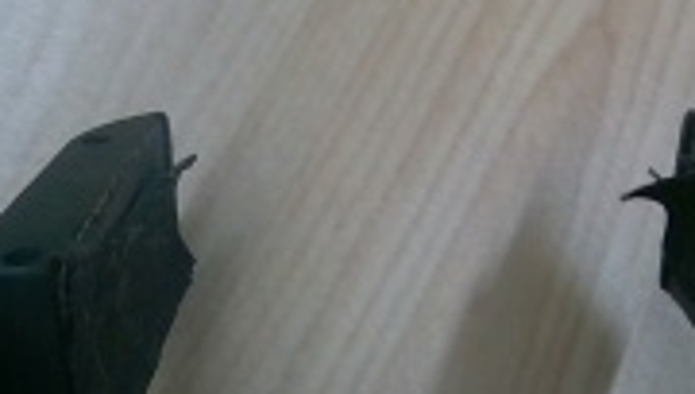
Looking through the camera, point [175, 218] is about 3.9 inches away.
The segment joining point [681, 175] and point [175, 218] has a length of 2.3 inches.
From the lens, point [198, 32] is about 4.6 inches away.
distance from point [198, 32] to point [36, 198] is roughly 1.8 inches
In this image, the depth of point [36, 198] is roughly 3.0 inches.
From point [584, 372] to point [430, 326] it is 0.9 inches.
